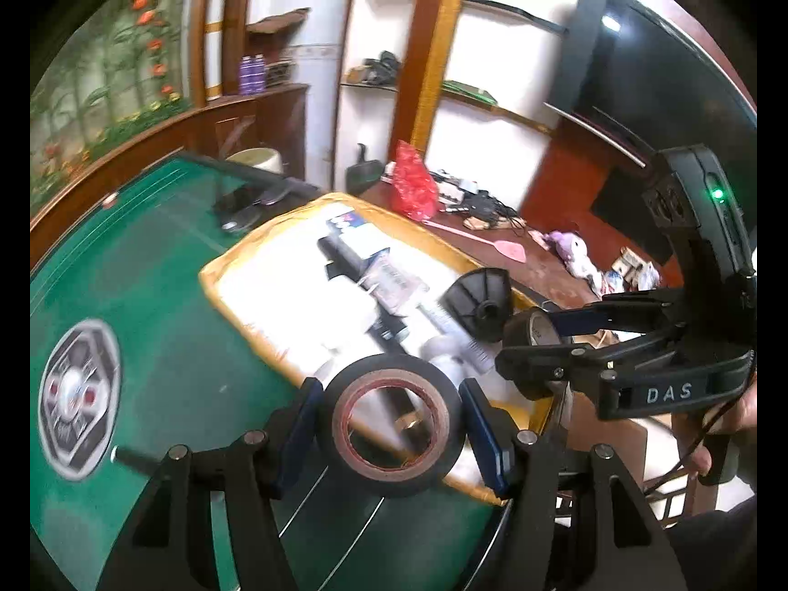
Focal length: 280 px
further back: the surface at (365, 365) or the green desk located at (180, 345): The green desk located at (180, 345)
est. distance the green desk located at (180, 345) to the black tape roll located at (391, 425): 20.5 centimeters
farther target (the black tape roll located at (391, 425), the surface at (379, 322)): The surface at (379, 322)
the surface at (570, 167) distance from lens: 88.2 centimeters
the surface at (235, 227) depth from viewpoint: 28.8 centimeters
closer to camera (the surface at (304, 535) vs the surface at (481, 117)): The surface at (304, 535)
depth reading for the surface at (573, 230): 105.5 centimeters
